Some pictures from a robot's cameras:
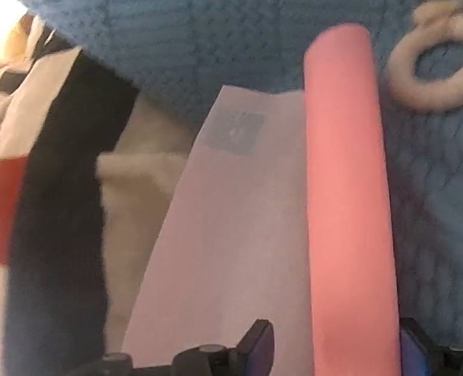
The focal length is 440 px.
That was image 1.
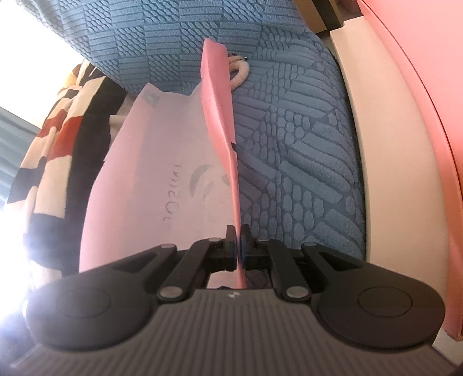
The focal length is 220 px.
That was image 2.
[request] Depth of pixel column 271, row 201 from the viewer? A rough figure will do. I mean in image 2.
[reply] ~0.17 m
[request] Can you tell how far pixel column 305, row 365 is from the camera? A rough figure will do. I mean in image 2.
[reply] ~0.03 m
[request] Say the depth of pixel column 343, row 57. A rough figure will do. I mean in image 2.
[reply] ~0.19 m
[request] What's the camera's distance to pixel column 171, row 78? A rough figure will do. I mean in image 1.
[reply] ~0.32 m
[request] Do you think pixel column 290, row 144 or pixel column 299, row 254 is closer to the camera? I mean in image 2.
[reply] pixel column 299, row 254
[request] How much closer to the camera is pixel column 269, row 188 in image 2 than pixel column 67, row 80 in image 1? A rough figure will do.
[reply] 0.17 m
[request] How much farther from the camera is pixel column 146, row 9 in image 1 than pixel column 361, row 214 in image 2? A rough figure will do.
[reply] 0.13 m
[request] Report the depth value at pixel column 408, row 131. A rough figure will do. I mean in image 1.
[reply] ~0.19 m
